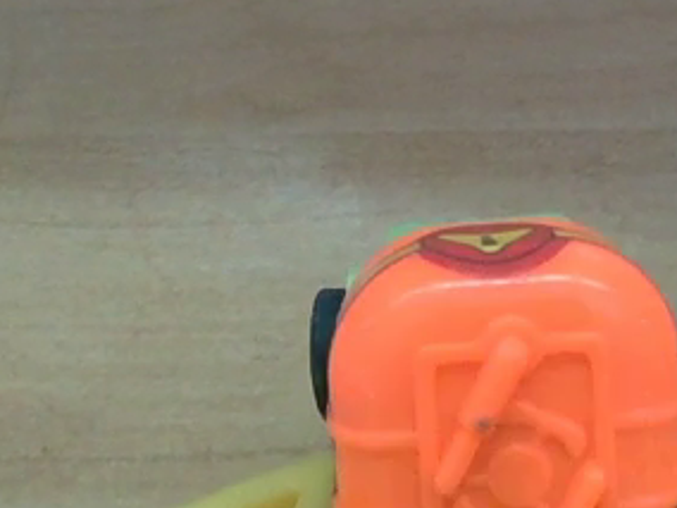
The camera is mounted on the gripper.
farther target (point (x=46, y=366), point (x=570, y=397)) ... point (x=46, y=366)
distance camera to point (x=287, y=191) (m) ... 0.141
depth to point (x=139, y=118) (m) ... 0.148
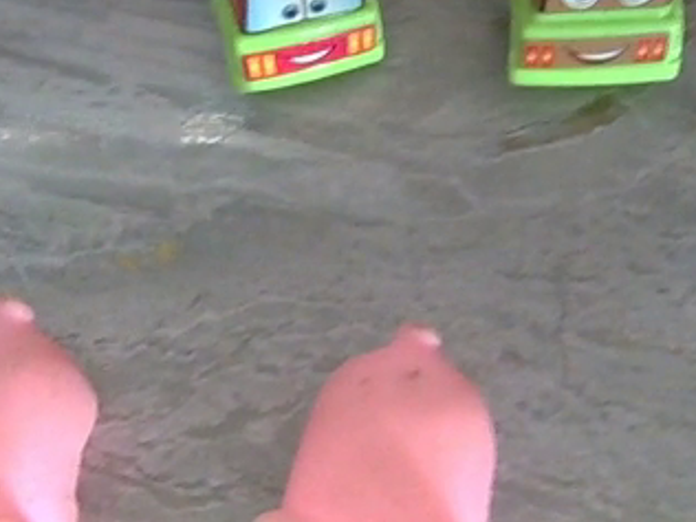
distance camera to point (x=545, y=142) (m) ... 0.161
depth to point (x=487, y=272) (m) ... 0.153
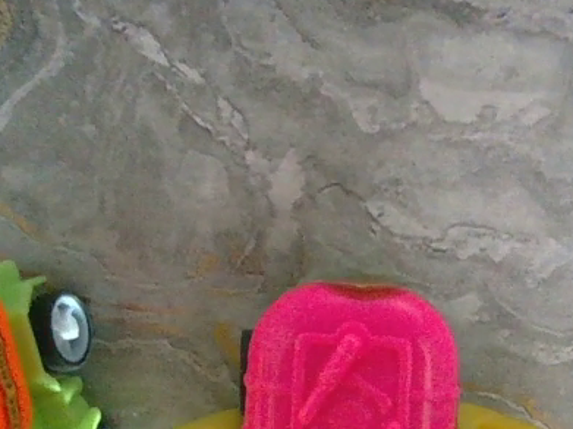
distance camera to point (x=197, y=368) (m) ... 0.099
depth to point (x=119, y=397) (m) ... 0.101
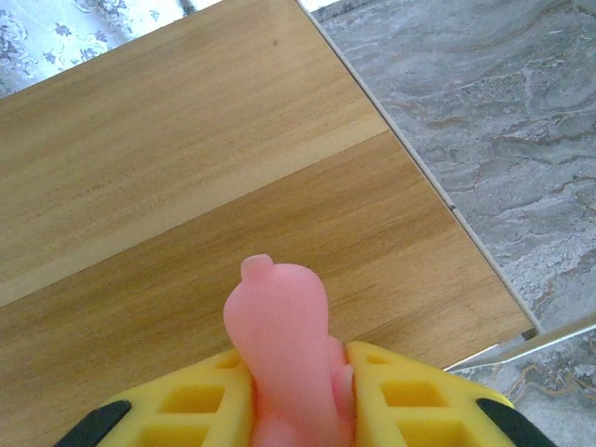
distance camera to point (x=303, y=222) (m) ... 0.123
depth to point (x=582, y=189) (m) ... 0.275
